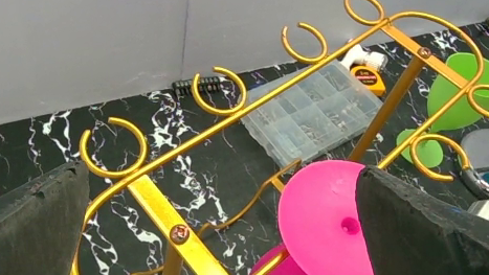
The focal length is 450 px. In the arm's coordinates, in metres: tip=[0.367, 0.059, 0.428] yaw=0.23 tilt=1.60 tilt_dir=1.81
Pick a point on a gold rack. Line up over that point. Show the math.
Gold rack: pixel (187, 252)
Going straight down, the gripper lands at: (198, 270)
Error right in the image ≈ -0.005 m
Error up in the image ≈ 0.008 m
Image right, in the arm's axes = (cos(yaw), sin(yaw)) = (cos(0.23), sin(0.23)) = (0.974, 0.228)
Image up, in the arm's axes = (-sin(yaw), cos(yaw)) = (-0.228, 0.974)
Move = error right × image right + error up × image up = -0.005 × (0.974, 0.228) + 0.008 × (-0.228, 0.974) = (-0.007, 0.007) m
New position = tip + move = (0.367, 0.059) + (-0.007, 0.007) = (0.360, 0.066) m
Distance to move = √((-0.007)² + 0.007²) = 0.010 m
Lined up already (within 0.02 m)? 0.010 < 0.02, so yes
